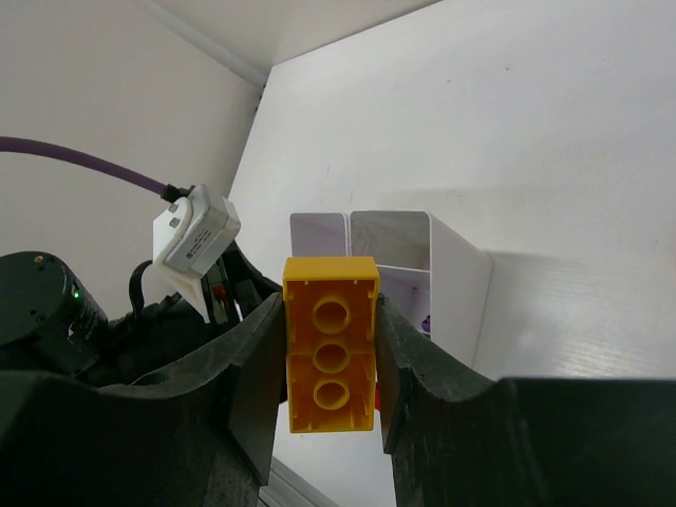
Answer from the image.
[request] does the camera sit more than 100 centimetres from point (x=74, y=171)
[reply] No
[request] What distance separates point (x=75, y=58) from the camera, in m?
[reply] 0.733
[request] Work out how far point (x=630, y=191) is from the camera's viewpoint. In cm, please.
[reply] 36.7
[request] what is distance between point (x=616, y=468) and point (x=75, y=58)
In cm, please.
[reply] 93.8
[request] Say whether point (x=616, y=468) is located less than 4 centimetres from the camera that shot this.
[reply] Yes
